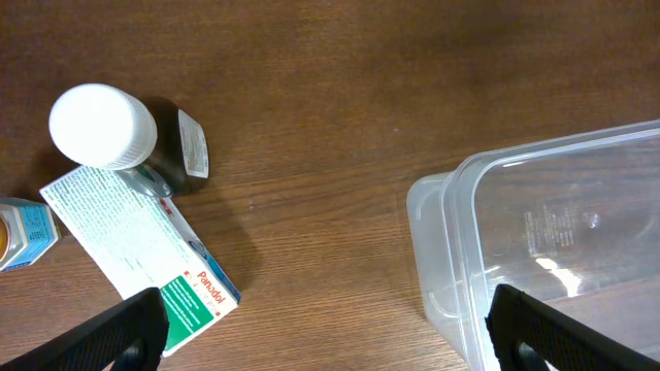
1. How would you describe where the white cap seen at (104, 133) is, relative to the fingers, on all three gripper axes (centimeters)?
8.0 left, then 3.7 up, then 4.4 forward
